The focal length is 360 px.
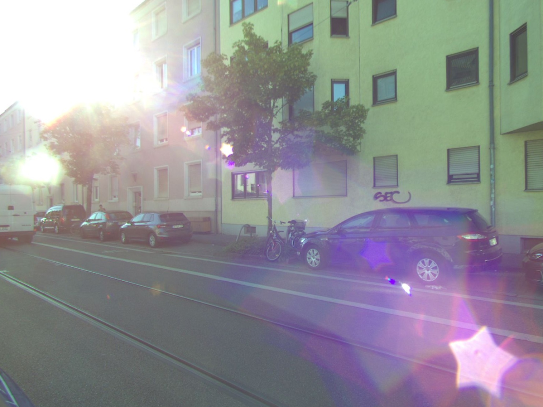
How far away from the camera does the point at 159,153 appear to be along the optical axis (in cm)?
2165

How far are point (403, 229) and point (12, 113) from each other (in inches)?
2083

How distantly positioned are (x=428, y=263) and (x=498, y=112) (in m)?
5.40

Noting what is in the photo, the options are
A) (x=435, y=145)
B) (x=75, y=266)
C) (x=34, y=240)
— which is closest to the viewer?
(x=75, y=266)

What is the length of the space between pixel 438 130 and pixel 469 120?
2.87 feet

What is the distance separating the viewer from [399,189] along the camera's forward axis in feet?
37.4

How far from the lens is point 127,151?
24.6 meters

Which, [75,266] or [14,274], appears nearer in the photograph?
[14,274]

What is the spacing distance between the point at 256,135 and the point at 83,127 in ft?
47.6

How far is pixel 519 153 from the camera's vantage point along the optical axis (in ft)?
30.0

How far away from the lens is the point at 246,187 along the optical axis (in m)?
16.6

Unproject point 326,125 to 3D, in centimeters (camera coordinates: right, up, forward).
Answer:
(174, 240, 1118)

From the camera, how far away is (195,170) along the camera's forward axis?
1952cm

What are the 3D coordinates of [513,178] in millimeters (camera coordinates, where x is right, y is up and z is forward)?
(6423, 659, 9248)

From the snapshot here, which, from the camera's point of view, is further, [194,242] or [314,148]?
[194,242]

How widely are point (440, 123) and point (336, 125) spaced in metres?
3.10

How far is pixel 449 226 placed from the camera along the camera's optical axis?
6.67 meters

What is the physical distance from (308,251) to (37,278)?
20.0 feet

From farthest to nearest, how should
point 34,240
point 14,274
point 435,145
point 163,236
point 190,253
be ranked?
point 34,240, point 163,236, point 190,253, point 435,145, point 14,274

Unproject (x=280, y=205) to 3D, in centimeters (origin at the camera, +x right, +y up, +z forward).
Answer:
(39, -7, 1493)

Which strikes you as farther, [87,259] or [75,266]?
[87,259]

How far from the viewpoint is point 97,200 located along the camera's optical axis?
28592 mm

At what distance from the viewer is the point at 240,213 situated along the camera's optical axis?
16.7 meters
